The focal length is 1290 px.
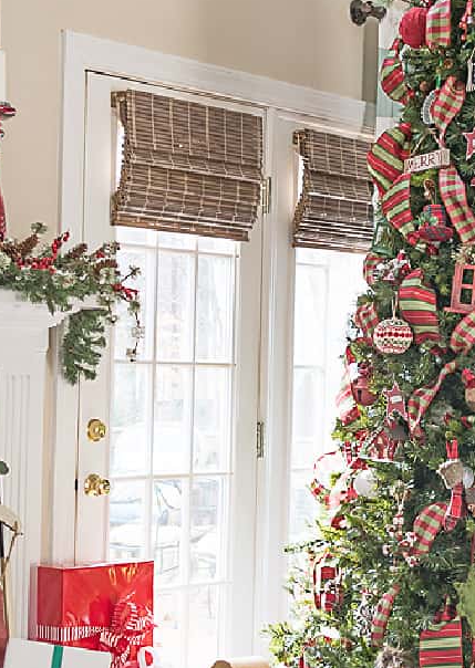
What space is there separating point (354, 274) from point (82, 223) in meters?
1.23

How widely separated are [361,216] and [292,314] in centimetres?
45

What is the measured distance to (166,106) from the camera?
12.2ft

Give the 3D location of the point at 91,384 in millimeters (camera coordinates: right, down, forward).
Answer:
(-400, 138, 3561)

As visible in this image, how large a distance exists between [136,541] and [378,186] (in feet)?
3.99

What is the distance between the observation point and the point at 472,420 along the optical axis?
3.24m

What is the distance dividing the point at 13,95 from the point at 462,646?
1.82 m

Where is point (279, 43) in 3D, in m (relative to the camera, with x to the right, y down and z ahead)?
(0.13, -0.92, 4.11)

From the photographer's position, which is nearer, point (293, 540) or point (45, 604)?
point (45, 604)

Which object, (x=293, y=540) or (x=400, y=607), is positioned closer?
(x=400, y=607)

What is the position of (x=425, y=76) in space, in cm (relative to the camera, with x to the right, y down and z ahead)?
(50, -69, 347)

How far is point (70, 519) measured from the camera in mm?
3507

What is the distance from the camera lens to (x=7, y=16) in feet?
11.1

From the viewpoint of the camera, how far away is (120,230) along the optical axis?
12.0 feet

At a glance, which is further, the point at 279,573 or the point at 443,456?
the point at 279,573

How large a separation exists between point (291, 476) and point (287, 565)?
289 mm

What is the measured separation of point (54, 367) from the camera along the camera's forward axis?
3.46 metres

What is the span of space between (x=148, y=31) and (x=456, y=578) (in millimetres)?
1749

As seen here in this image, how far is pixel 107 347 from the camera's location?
3.60 metres

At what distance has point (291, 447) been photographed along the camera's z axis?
165 inches

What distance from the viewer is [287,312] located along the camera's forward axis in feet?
13.5
